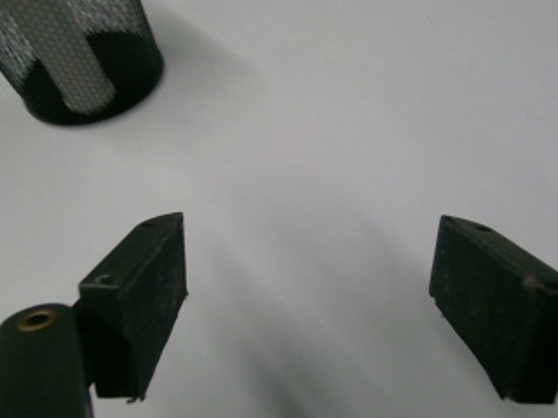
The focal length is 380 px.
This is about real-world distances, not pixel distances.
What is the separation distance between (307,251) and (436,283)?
6.4cm

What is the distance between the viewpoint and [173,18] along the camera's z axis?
0.841ft

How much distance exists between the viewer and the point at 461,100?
8.01 inches

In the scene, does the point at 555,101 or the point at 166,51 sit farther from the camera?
the point at 166,51

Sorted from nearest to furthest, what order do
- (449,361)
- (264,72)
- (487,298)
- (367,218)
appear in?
(487,298), (449,361), (367,218), (264,72)

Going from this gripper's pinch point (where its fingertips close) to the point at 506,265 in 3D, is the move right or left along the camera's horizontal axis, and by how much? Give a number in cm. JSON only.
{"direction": "right", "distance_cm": 3.8}

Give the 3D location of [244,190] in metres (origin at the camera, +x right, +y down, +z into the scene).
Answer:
(-0.016, -0.008, 0.176)

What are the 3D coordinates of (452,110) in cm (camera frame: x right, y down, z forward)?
(9.1, -5.2, 19.9)

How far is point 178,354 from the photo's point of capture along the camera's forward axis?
0.449 ft

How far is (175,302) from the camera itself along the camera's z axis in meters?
0.090

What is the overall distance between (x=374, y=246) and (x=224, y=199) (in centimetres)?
6.9

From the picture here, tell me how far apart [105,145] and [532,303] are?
0.629 ft

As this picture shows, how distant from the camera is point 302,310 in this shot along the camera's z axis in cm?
14.4

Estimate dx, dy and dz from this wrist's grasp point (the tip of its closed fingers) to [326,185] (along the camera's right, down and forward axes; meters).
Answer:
(0.015, -0.017, 0.063)

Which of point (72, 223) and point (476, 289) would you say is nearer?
point (476, 289)

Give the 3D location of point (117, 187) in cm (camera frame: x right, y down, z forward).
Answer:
(-7.7, -1.0, 18.0)

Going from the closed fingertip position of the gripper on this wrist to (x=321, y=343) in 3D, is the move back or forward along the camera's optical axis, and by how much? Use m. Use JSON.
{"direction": "forward", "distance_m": 0.025}

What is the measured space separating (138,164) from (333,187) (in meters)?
0.096

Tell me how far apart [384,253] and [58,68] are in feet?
0.575

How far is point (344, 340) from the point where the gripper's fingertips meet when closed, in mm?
51

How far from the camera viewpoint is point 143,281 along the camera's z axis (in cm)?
7.2

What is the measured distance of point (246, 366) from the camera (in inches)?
5.27

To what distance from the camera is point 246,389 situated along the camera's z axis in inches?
5.12

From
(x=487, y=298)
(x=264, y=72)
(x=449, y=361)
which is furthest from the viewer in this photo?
(x=264, y=72)

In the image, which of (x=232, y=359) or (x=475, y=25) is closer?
(x=232, y=359)

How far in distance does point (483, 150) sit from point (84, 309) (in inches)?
7.22

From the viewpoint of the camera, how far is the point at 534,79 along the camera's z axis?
0.689 ft
